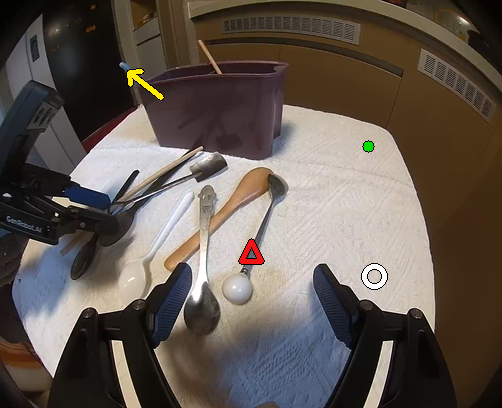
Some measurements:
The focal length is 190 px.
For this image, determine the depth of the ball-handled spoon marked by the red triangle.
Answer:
6.0in
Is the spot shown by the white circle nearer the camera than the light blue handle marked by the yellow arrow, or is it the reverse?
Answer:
the spot shown by the white circle
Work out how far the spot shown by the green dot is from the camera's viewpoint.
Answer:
9.7in
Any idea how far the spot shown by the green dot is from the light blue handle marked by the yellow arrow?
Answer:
14.2in
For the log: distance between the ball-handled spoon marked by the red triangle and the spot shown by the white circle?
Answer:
4.4in
